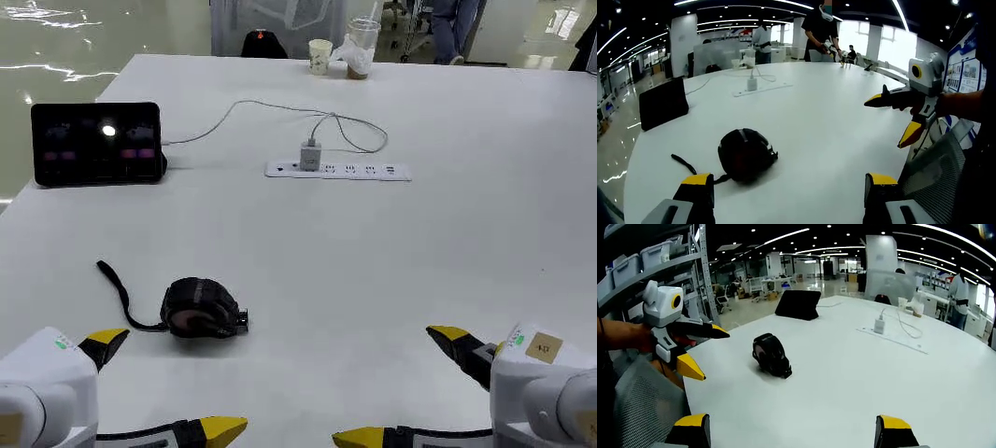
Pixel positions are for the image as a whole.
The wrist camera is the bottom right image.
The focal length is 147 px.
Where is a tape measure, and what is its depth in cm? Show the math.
Position in the image: (770, 353)
Edge pixels: (760, 336), (781, 377)
Apparent span = √((781 − 760)² + (377 − 336)²) = 46 px
Physical span ≈ 10.3 cm
Distance = focal length × physical span ÷ apparent span = 147 × 10.3 ÷ 46 = 32.9 cm
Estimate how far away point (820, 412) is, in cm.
23.5
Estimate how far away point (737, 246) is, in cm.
450.0
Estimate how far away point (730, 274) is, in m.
5.305
